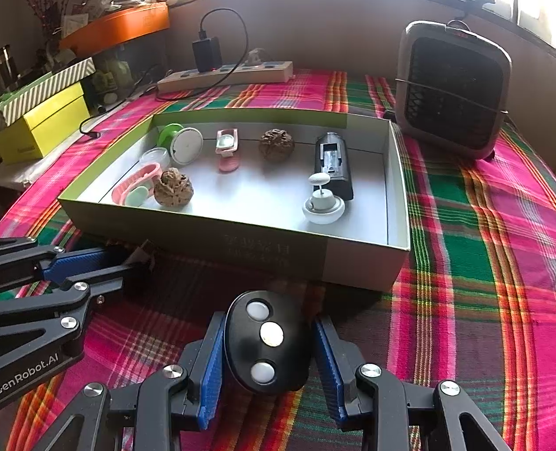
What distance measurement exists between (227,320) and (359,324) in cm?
6.5

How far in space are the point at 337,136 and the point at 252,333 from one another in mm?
169

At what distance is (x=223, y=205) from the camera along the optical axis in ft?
0.623

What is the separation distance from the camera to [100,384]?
59 mm

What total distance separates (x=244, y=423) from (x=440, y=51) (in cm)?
30.9

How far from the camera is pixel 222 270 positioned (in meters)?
0.151

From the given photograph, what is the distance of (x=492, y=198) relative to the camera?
188mm

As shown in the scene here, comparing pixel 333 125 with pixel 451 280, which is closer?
pixel 451 280

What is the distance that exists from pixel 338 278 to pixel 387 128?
145 millimetres

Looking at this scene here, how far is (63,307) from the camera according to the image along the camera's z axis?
0.278ft

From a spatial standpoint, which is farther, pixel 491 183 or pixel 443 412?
pixel 491 183

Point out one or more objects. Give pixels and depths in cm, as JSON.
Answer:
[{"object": "black remote", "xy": [267, 344], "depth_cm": 10.2}]

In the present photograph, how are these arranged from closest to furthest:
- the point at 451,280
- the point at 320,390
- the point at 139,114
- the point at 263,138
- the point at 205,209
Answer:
the point at 320,390, the point at 451,280, the point at 205,209, the point at 263,138, the point at 139,114

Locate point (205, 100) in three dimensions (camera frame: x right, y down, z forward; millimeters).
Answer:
(-110, -199, 382)

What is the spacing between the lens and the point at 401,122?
0.825 feet

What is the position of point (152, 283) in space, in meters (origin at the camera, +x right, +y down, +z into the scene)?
(-0.075, 0.034, 0.147)

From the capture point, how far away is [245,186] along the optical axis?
0.668 ft

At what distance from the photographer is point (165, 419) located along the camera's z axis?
0.170ft
